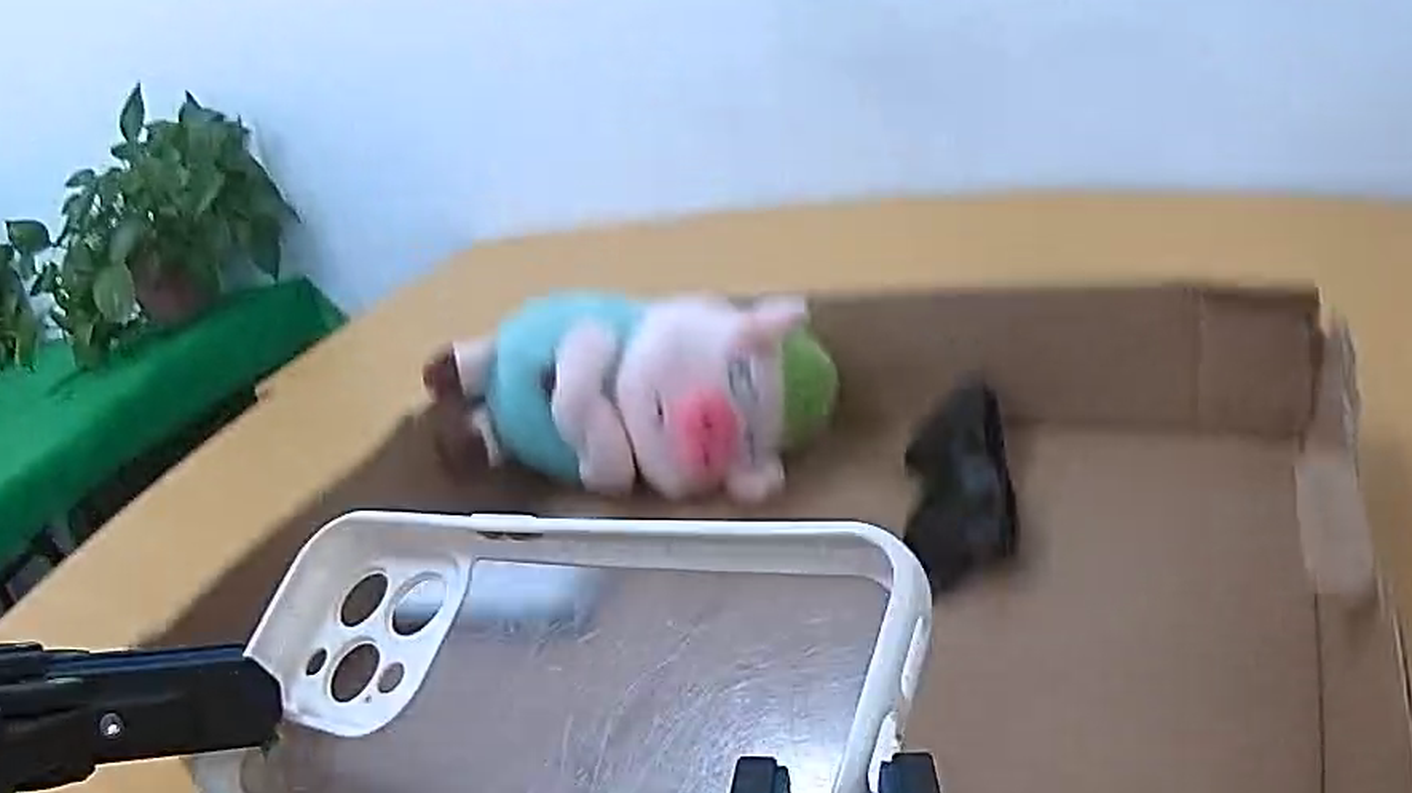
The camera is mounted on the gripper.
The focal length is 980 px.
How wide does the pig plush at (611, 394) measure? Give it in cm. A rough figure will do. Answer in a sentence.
The pig plush at (611, 394) has a width of 10 centimetres.
